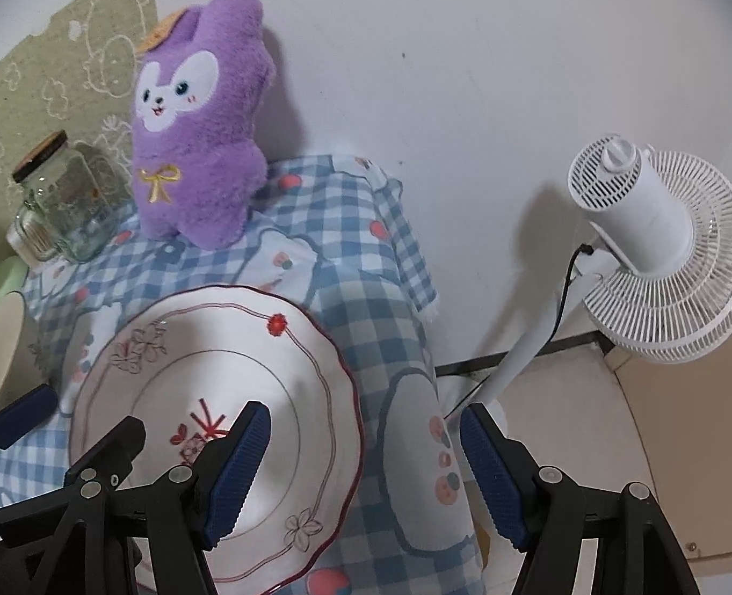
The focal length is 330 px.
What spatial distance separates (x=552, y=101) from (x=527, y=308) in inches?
19.37

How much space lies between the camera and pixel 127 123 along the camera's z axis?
0.820ft

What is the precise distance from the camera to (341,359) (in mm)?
158

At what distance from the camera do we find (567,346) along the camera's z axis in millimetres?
961

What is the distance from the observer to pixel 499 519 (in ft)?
0.23

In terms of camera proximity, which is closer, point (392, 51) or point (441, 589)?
point (441, 589)

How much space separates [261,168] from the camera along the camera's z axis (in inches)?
9.33

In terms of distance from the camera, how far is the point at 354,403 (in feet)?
0.47

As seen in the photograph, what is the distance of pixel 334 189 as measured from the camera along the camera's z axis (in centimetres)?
29.4

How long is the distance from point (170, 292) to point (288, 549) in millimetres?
204

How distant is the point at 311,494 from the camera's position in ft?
0.41

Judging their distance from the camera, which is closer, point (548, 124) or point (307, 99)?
point (307, 99)

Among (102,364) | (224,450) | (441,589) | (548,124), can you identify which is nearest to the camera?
(224,450)

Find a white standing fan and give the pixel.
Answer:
[653, 254]

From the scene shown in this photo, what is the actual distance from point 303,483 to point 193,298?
0.419 feet

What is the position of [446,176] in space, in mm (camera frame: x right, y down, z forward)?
(102, -156, 396)

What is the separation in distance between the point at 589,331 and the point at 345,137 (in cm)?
100.2

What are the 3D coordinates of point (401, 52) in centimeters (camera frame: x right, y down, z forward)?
(3.5, -24.7, 26.4)
